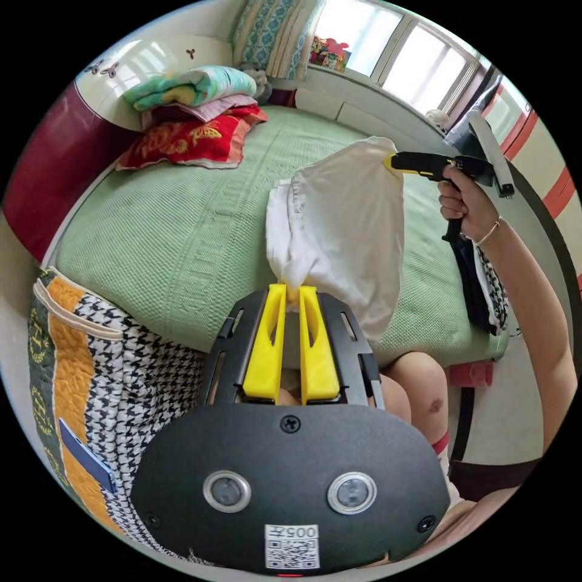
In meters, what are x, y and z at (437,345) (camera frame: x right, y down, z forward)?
(0.412, 0.143, 0.374)

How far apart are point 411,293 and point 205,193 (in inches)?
23.47

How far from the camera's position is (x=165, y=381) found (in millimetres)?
336

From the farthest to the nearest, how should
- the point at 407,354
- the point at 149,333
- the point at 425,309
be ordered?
1. the point at 425,309
2. the point at 407,354
3. the point at 149,333

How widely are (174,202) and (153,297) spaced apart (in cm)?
24.0

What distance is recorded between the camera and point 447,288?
453 mm

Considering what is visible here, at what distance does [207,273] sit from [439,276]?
683mm

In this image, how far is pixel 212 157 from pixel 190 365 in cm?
63.4

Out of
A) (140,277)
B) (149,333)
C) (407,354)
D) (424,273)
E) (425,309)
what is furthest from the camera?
(424,273)

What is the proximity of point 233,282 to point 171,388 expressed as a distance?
0.360 m

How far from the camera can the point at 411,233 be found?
489 millimetres

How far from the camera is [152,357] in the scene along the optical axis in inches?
10.86

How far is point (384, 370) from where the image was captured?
363 mm

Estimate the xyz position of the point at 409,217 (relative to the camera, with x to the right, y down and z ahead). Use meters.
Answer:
(0.440, -0.295, 0.521)

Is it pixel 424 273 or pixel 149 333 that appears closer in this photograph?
pixel 149 333

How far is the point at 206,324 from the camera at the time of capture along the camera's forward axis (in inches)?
10.67

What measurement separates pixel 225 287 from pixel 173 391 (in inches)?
14.04

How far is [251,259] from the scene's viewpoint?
327 millimetres

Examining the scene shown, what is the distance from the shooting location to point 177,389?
0.376 metres

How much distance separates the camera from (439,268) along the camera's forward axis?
1.550 ft

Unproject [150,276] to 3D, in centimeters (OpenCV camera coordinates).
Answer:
(-26.3, -3.6, 24.9)

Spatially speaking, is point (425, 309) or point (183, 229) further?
point (425, 309)
